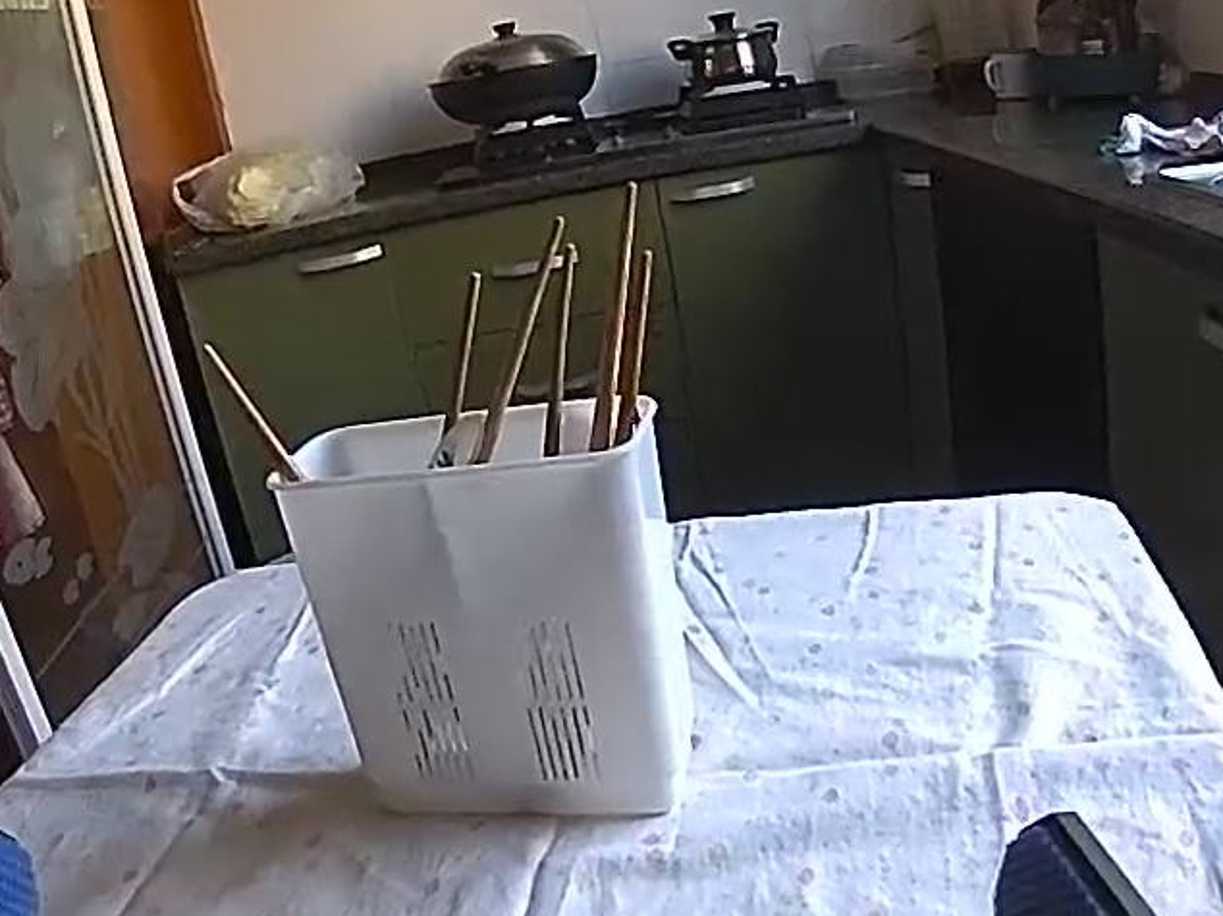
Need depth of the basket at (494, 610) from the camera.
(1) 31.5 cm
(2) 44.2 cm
(2)
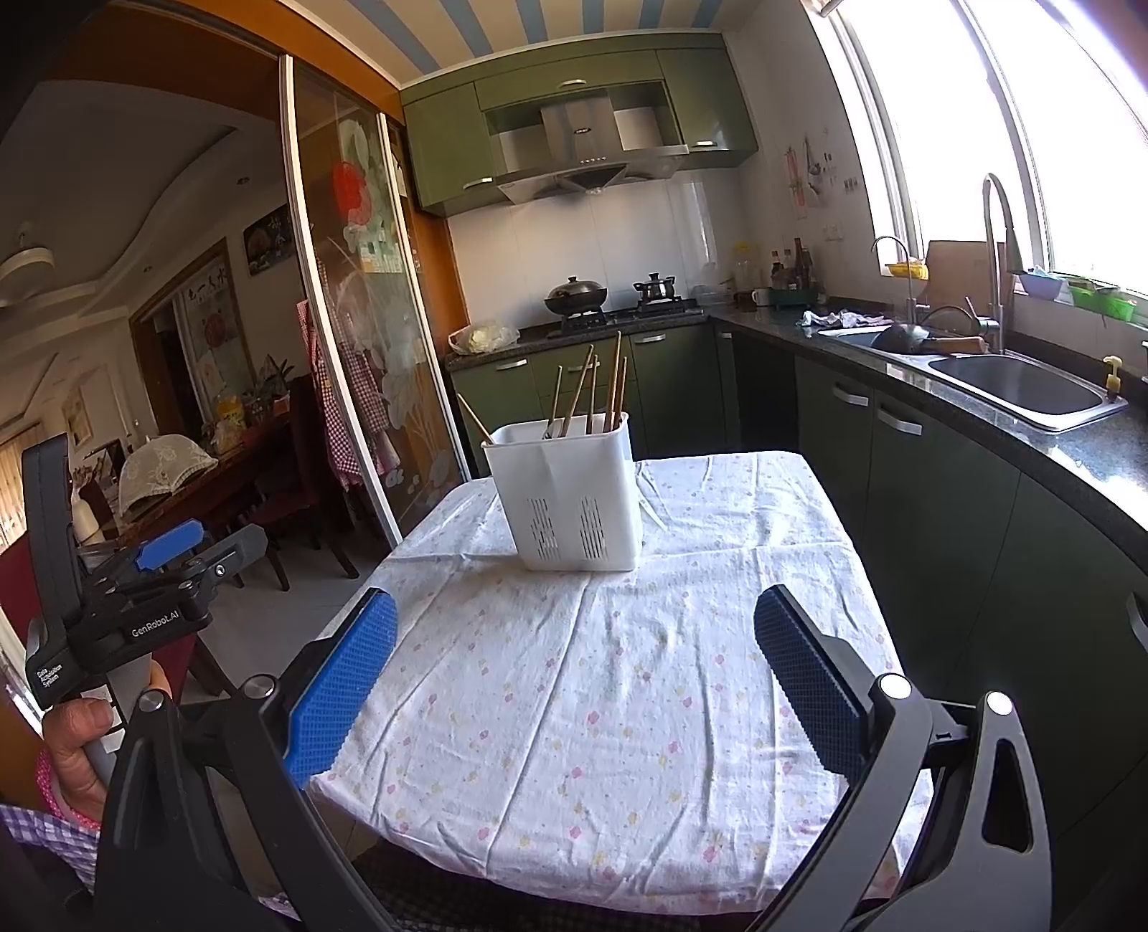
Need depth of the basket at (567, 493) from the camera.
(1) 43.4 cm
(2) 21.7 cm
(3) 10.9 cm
(1)
